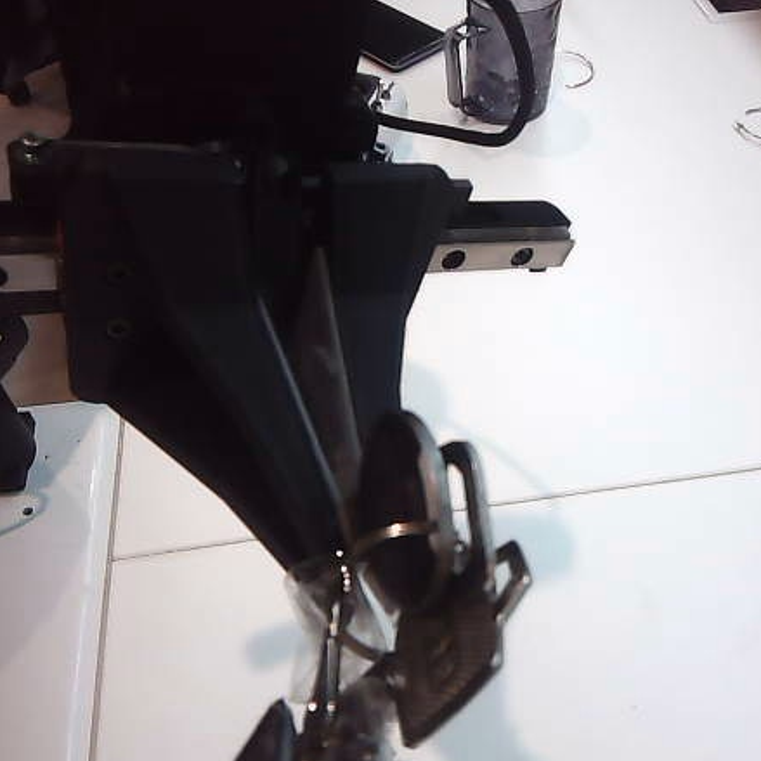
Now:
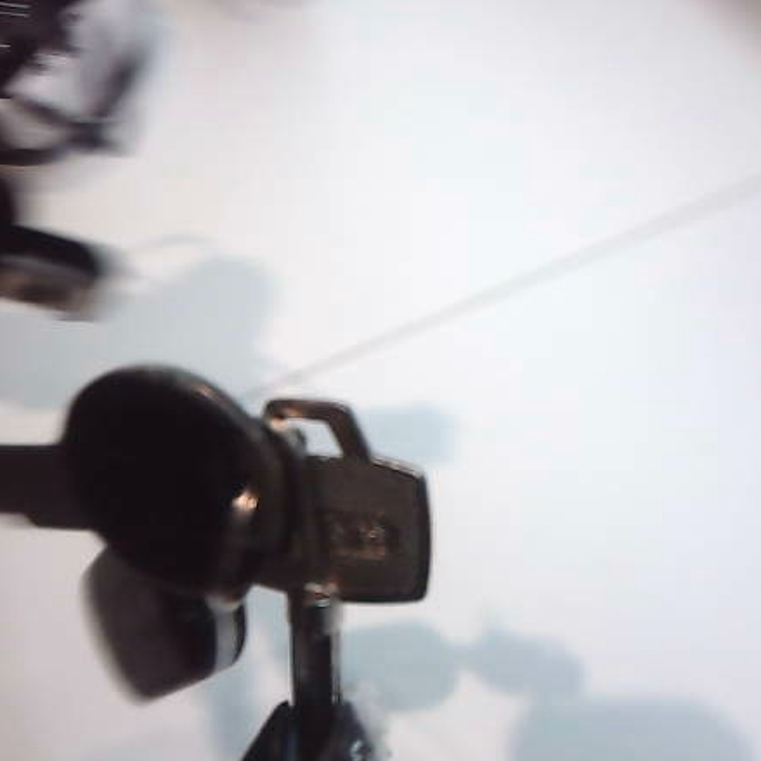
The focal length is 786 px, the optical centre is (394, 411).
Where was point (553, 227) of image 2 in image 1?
[758, 424]
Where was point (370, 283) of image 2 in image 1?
[568, 428]
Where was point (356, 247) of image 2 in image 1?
[560, 389]
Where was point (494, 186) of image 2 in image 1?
[705, 368]
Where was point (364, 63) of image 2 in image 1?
[597, 220]
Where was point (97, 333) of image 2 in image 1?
hidden
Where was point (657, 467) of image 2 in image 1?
out of view
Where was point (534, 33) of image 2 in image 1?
out of view
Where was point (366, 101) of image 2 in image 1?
[593, 256]
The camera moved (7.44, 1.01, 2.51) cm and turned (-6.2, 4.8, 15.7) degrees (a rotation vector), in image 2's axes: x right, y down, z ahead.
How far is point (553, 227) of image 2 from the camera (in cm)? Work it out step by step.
Same point in image 1: (758, 424)
Lens distortion: small
With the camera's turn undone = (758, 424) rotated by (6.2, -4.8, -15.7) degrees = (664, 253)
Shift in x = 664 - 553 = 111 px
Pixels from centre = 664 - 394 = 270 px
Depth = (focal length * move right - pixels from centre * move ahead) / shift = (786 * 7.44 - 270 * 2.51) / 111 = (5847.84 - 677.7) / 111 = 5170.14 / 111 = 46.6 cm
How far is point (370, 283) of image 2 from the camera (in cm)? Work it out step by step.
Same point in image 1: (568, 428)
Lens distortion: small
With the camera's turn undone = (568, 428) rotated by (6.2, -4.8, -15.7) degrees = (488, 306)
Shift in x = 488 - 370 = 118 px
Pixels from centre = 488 - 394 = 94 px
Depth = (focal length * move right - pixels from centre * move ahead) / shift = (786 * 7.44 - 94 * 2.51) / 118 = (5847.84 - 235.94) / 118 = 5611.9 / 118 = 47.6 cm
